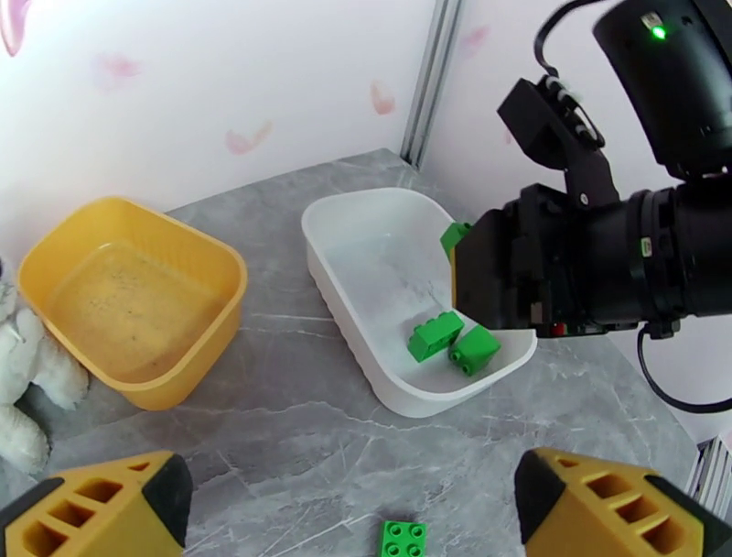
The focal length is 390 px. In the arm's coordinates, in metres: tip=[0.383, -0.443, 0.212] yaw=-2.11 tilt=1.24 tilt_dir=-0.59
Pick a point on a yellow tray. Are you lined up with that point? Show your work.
Yellow tray: at (220, 266)
Spot straight below the gripper: (314, 539)
Error right in the picture ≈ -0.103 m
Error up in the picture ≈ 0.221 m
Picture right, in the arm's axes = (cos(yaw), sin(yaw)) = (cos(-2.11), sin(-2.11)) = (-0.513, -0.858)
Picture up, in the arm's axes = (-sin(yaw), cos(yaw)) = (0.858, -0.513)
Move = error right × picture right + error up × picture up = -0.103 × (-0.513, -0.858) + 0.221 × (0.858, -0.513) = (0.242, -0.025) m
Goal = tip + move = (0.383, -0.443) + (0.242, -0.025) = (0.625, -0.468) m
Length of the move = √(0.242² + (-0.025)²) = 0.243 m
Lined up (within 0.02 m)? 0.243 ≥ 0.02, so no
